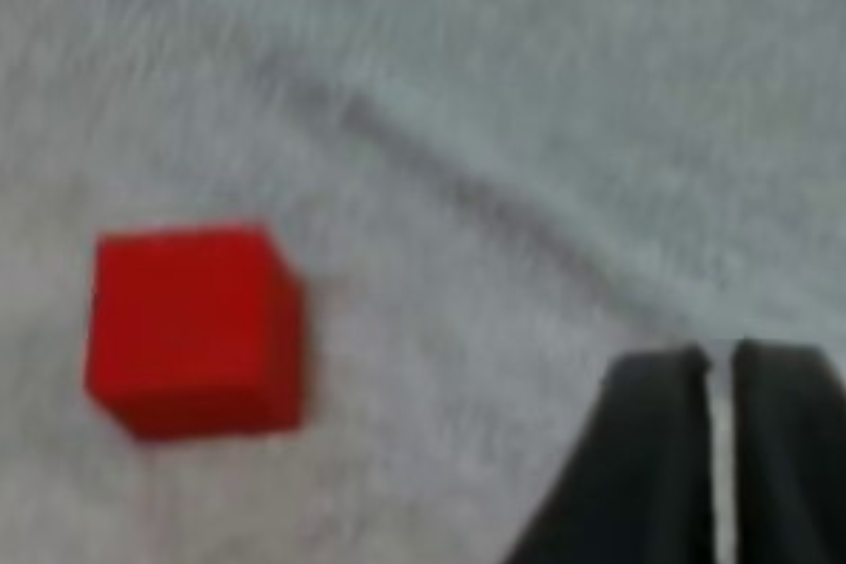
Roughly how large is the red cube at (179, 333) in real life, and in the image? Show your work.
Actual span ≈ 4.9 cm
Opposite edges: (89, 333), (303, 333)
Span in pixels = 303 − 89 = 214 px
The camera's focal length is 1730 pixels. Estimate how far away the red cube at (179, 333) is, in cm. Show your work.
Distance from the camera = focal length × actual span ÷ span in pixels = 1730 × 4.9 ÷ 214 = 39.6 cm
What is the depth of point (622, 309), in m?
0.42
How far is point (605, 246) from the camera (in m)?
0.43
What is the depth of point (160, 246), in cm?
39.4
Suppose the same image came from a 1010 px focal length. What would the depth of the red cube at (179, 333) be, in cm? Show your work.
Distance from the camera = focal length × actual span ÷ span in pixels = 1010 × 4.9 ÷ 214 = 23.1 cm
